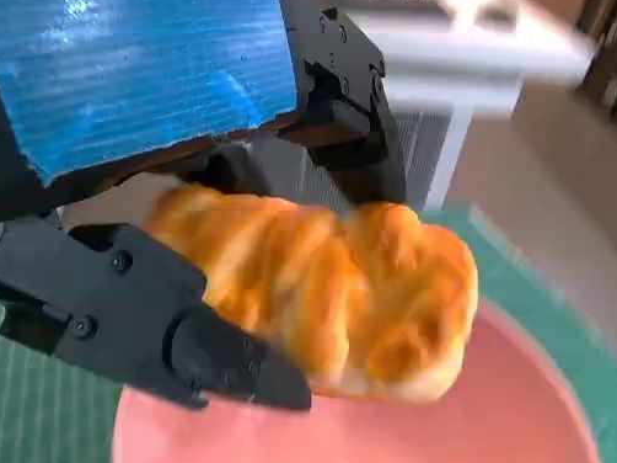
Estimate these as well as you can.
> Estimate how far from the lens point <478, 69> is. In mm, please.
914 millimetres.
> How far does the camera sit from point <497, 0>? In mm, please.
1111 millimetres.
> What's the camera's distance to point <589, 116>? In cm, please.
288.4 centimetres.
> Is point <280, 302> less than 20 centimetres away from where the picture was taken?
Yes.
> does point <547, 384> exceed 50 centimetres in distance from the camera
No.
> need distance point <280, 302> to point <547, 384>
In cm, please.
15.4 centimetres.
